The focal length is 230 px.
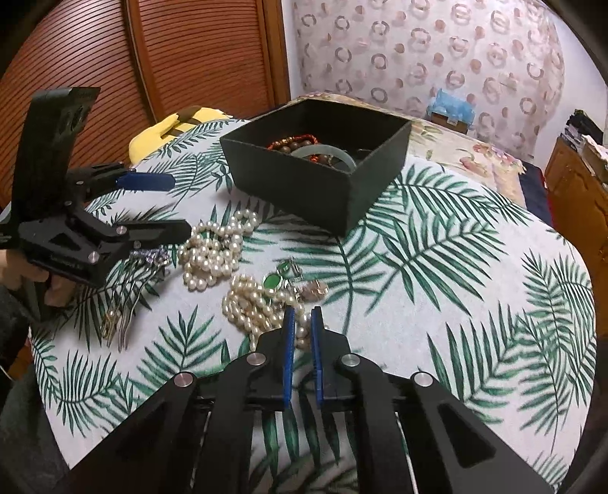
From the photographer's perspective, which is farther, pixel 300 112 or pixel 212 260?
pixel 300 112

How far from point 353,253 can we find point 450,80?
200.5cm

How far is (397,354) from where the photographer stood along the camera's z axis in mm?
117

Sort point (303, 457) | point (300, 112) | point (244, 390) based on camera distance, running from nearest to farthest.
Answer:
point (244, 390), point (303, 457), point (300, 112)

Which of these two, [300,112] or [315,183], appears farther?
[300,112]

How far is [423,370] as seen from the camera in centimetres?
10.8

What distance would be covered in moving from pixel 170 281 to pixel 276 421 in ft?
0.415

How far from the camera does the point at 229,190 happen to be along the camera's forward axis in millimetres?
221

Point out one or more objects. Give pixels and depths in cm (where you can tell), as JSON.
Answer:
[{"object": "shiny green stone pendant", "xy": [271, 281], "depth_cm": 15.2}, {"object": "glossy pearl necklace", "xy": [250, 304]}]

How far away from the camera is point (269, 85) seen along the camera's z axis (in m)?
1.076

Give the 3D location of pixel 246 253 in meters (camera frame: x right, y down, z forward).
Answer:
(-0.041, -0.002, 0.170)

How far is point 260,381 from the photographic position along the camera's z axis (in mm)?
72

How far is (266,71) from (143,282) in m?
1.346

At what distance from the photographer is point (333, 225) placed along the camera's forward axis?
0.547ft

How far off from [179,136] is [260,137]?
10.36 inches

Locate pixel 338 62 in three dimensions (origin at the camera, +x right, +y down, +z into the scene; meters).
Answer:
(0.307, -1.695, 1.504)

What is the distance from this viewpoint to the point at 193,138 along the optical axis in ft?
1.100

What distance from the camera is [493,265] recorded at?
14.2 cm
